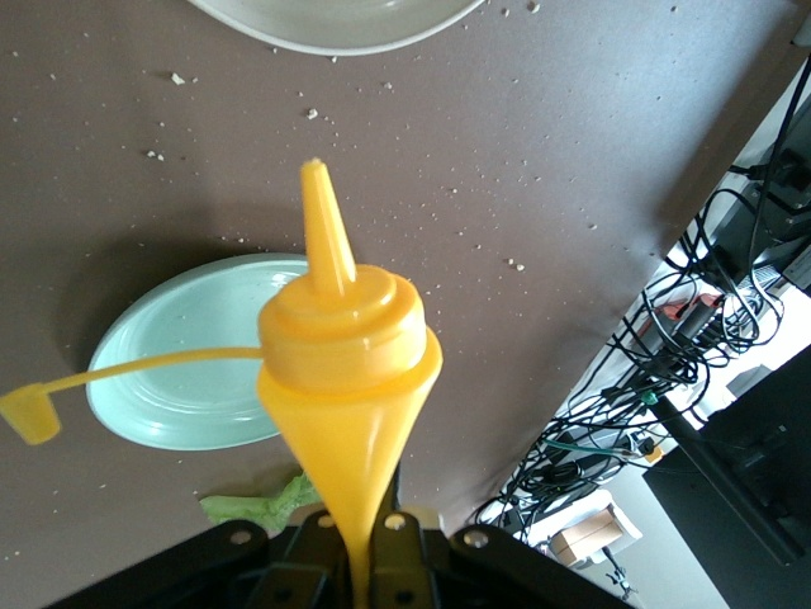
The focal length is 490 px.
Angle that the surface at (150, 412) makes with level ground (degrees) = 34
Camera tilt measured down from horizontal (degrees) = 35
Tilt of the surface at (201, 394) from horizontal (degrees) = 5
